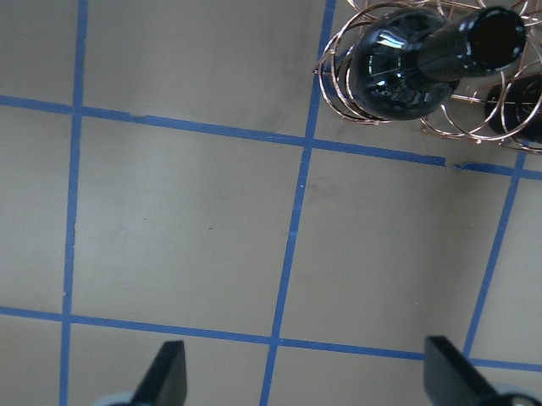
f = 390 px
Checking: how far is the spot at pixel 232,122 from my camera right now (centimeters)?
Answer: 41.3 centimeters
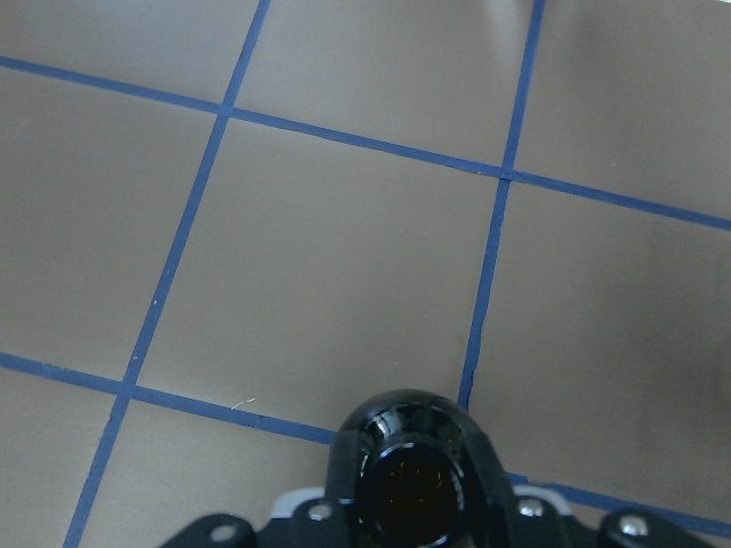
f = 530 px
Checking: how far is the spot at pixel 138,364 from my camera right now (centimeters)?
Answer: 38.9 centimeters
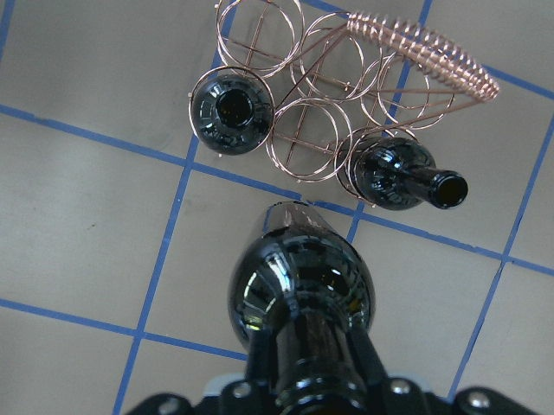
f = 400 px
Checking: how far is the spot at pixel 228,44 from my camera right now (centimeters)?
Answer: 49.6 centimeters
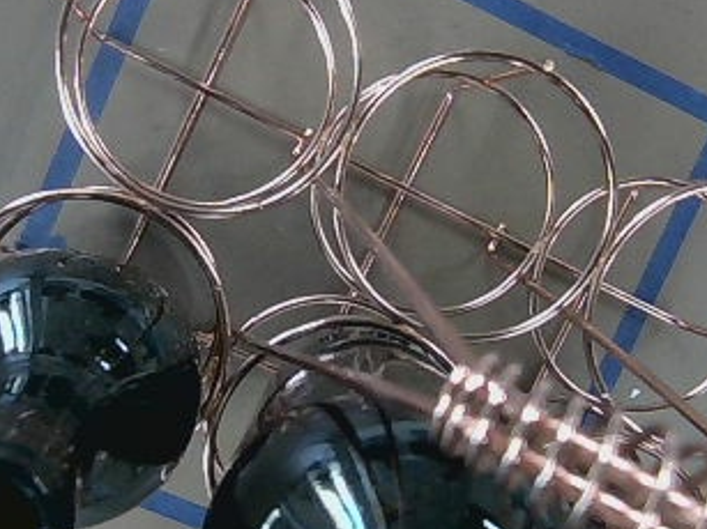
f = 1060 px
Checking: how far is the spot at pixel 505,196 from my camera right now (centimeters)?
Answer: 43.5 centimeters
